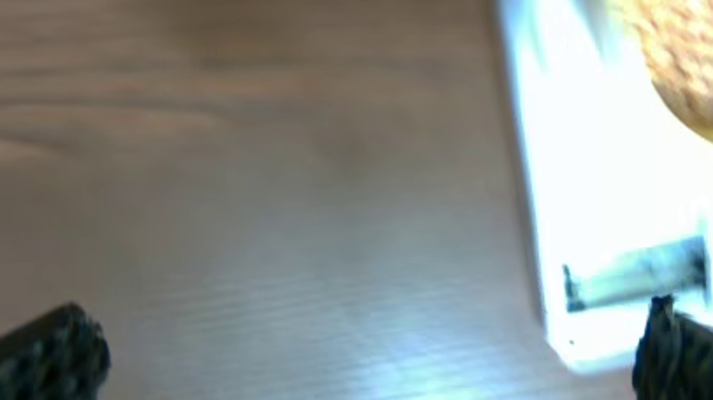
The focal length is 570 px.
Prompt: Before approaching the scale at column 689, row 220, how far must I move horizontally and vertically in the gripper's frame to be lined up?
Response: In the gripper frame, pointing the fingers straight at the scale at column 689, row 220 calls for a shift of 5.3 in right and 2.5 in down.

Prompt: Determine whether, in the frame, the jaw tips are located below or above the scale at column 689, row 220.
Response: The jaw tips appear below the scale at column 689, row 220 in the frame.

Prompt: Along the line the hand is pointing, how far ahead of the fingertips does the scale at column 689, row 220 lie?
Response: Around 5.2 in to go.

